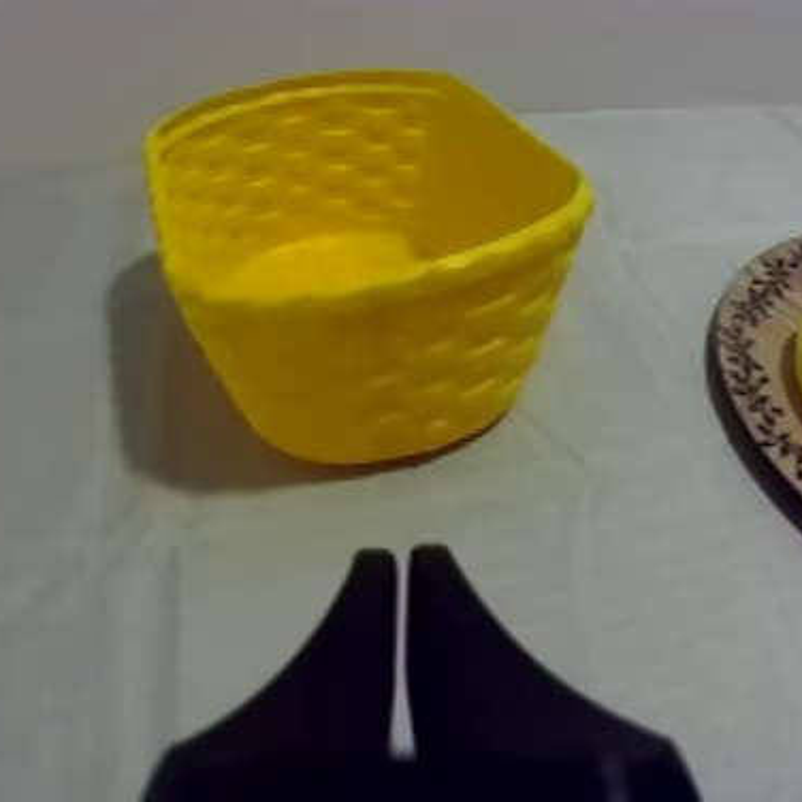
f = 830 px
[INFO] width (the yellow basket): 0.170 m
